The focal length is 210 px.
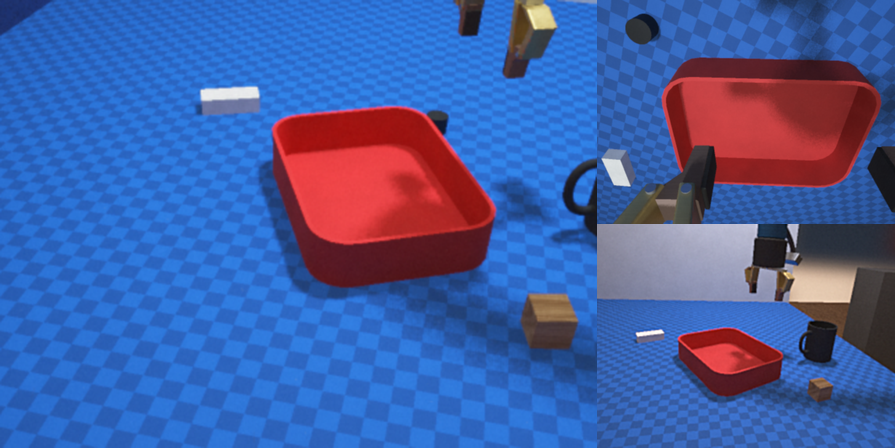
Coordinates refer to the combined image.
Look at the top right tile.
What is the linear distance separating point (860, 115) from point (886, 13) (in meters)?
0.113

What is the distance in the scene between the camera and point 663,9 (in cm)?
22.3

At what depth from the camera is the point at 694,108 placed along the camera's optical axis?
29.7 cm

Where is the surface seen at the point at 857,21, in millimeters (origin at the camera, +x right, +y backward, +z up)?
(117, -225, 96)

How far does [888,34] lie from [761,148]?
0.222 m

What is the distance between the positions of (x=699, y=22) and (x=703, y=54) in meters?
0.036

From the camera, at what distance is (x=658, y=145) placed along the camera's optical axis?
1.140ft

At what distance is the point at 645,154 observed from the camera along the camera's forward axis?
361mm

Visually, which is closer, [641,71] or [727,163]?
[641,71]

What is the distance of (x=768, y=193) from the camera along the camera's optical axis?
0.420 metres

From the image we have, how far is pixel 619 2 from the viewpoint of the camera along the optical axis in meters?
0.220

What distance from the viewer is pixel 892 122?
1.005 feet

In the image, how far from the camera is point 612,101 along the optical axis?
11.66 inches

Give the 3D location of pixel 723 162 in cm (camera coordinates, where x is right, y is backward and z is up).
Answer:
(-3.7, -34.7, -8.2)

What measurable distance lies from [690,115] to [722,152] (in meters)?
0.087
